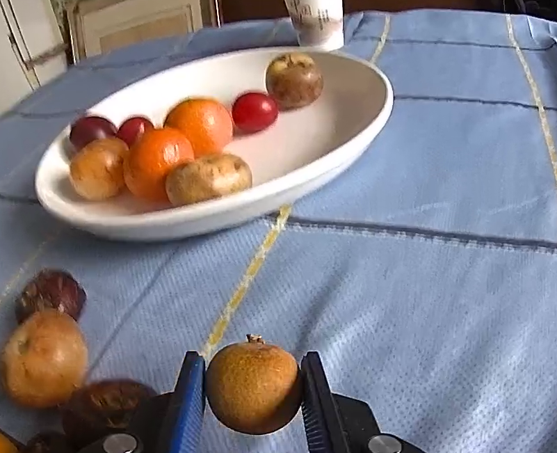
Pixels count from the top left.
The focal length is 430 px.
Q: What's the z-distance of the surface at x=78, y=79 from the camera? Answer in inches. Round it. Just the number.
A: 24
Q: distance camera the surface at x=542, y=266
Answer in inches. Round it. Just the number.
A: 7
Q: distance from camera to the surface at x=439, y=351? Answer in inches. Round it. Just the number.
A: 6
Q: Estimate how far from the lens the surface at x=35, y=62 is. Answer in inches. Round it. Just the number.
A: 54
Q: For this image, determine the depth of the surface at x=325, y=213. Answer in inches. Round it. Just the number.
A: 9
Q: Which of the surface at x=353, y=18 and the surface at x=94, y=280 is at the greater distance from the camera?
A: surface at x=353, y=18
